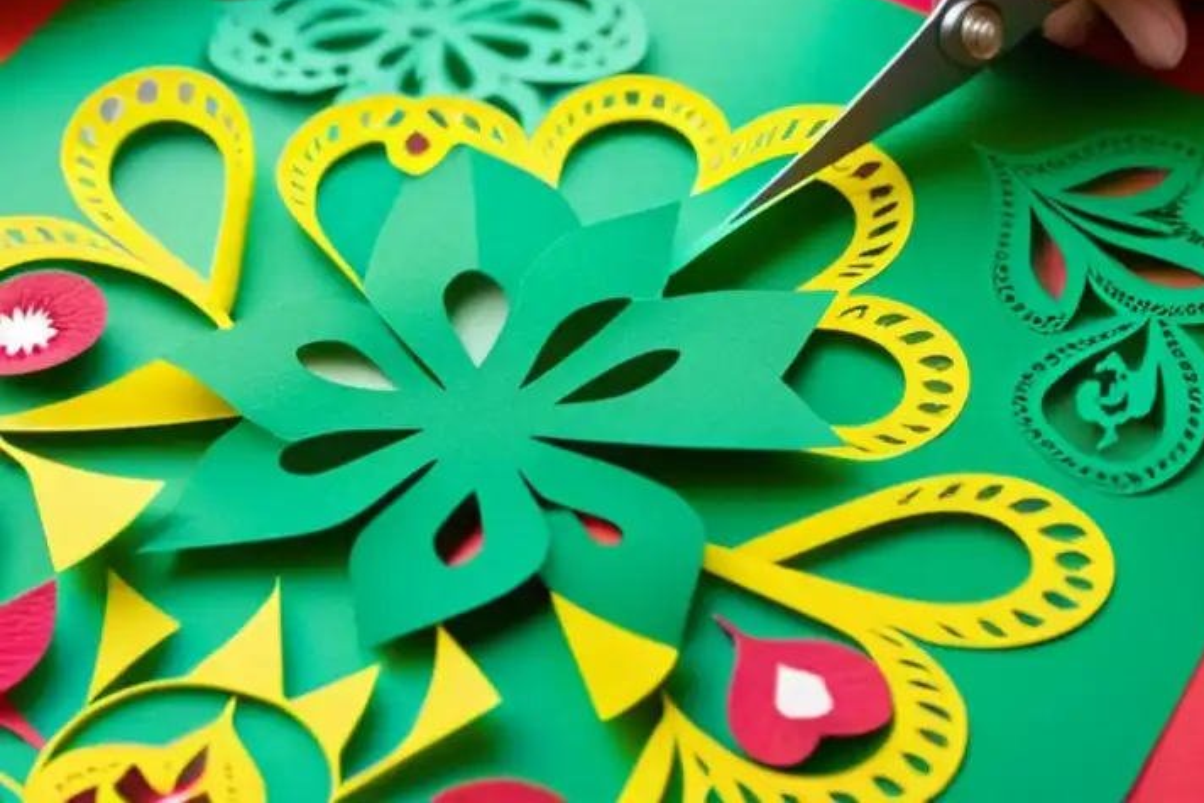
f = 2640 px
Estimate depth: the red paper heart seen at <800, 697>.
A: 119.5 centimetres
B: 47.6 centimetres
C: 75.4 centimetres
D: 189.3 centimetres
B
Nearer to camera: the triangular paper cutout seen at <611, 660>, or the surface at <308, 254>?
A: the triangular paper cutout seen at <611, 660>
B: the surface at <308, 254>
A
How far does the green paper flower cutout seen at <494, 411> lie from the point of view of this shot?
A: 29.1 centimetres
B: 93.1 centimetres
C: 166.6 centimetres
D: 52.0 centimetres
D
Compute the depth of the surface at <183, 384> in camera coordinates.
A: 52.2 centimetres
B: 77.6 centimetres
A
